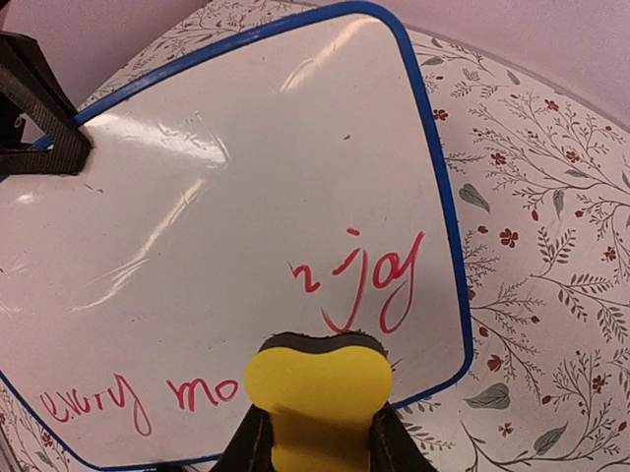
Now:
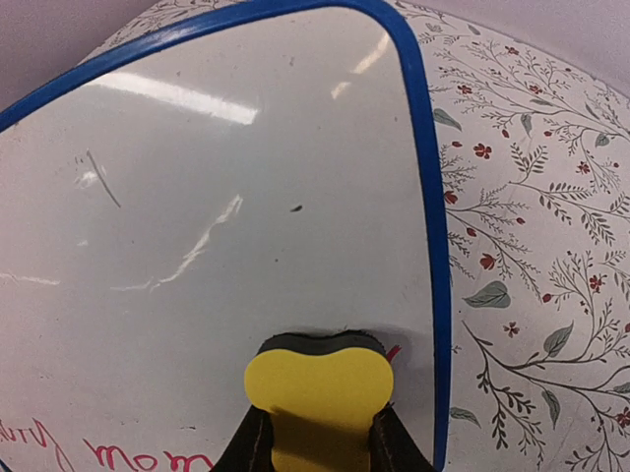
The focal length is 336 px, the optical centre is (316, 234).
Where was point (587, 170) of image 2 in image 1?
[613, 257]
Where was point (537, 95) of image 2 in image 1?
[574, 165]
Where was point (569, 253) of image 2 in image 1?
[578, 353]
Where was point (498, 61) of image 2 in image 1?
[536, 120]
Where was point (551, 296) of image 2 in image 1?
[551, 398]
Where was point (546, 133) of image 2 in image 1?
[577, 213]
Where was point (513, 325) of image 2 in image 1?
[508, 426]
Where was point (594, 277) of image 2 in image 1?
[598, 377]
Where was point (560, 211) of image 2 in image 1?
[577, 307]
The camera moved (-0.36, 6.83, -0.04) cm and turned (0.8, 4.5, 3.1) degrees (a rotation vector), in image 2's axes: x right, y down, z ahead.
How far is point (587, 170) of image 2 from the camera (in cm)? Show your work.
In image 1: (613, 257)
Lens distortion: too large to triangulate
Depth by eye ~ 23.5 cm
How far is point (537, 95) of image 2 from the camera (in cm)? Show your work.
In image 1: (574, 165)
Lens distortion: too large to triangulate
Depth by eye ~ 28.0 cm
